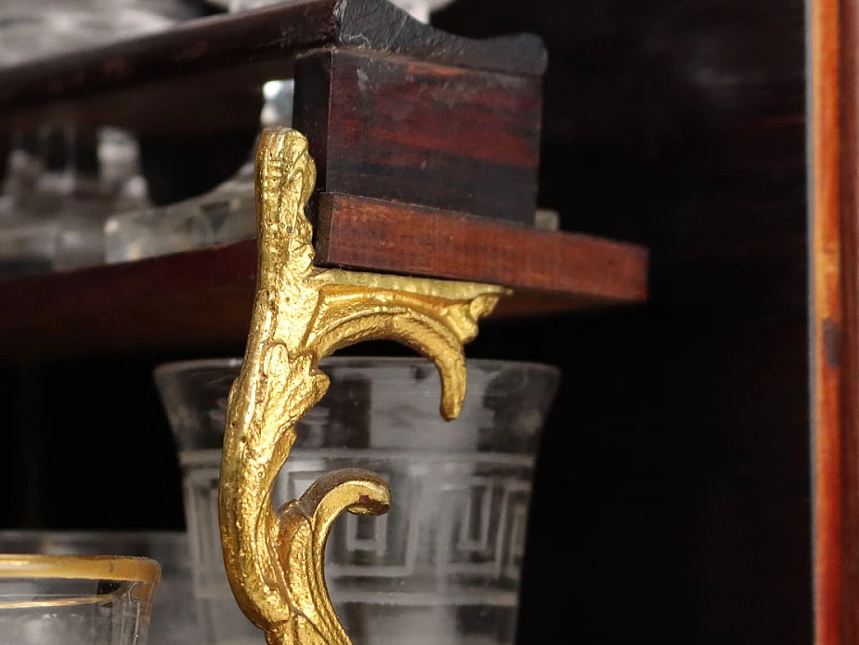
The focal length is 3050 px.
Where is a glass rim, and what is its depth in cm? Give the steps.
Location: (368, 361)
Edge pixels: (158, 368), (561, 368)
Apparent size = 561 - 158 = 403 px
Real size ≈ 6.2 cm
Depth = focal length * real size / apparent size = 3050 * 6.2 / 403 = 46.9 cm
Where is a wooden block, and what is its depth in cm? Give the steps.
Location: (422, 131)
Edge pixels: (294, 100), (537, 162)
Apparent size = sqrt((537 - 294)^2 + (162 - 100)^2) = 251 px
Real size ≈ 3.7 cm
Depth = focal length * real size / apparent size = 3050 * 3.7 / 251 = 45.0 cm
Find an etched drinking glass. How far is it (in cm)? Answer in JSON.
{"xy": [376, 563], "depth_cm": 46.5}
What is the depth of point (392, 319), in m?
0.45
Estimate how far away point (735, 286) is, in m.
0.48
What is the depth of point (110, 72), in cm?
49.0
